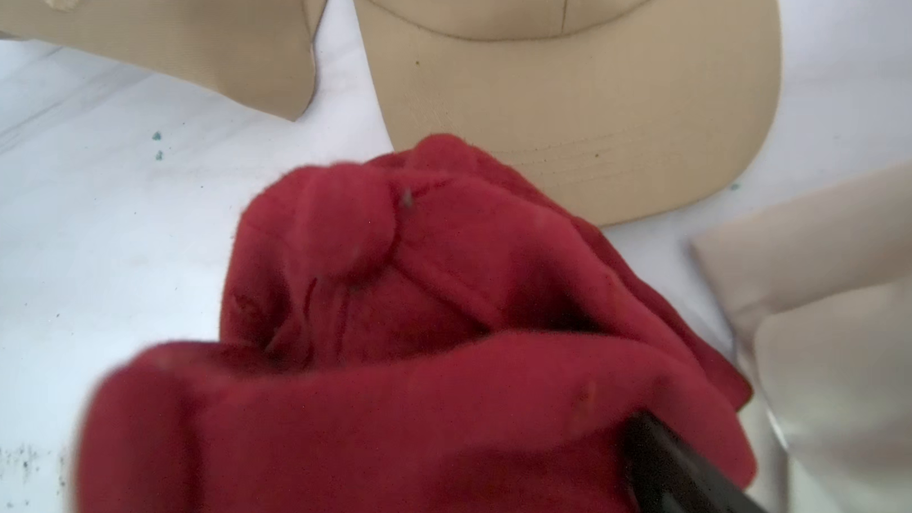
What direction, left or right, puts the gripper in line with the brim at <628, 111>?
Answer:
Right.
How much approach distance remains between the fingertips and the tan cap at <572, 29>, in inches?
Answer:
About 3.9 in.
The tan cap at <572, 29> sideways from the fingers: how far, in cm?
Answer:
Right by 4.9 cm.
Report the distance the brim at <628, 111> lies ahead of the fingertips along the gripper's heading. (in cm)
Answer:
About 8.7 cm.
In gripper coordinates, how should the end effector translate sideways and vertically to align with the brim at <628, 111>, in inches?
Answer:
Right by 2.8 in and up by 2.3 in.
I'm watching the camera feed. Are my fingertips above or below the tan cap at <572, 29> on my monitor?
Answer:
Below.
